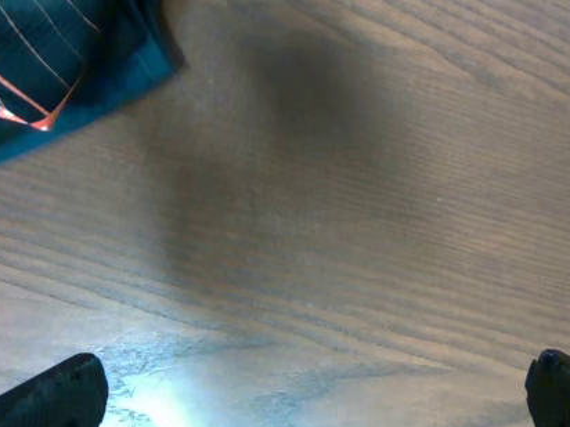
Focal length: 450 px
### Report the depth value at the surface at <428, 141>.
27.2 cm.

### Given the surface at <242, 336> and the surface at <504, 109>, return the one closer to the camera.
The surface at <242, 336>.

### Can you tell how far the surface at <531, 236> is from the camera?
27.5 cm.

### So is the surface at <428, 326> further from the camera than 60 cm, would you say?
No.

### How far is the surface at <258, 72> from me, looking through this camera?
26.1 cm.

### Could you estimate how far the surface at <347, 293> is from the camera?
25.2 cm.

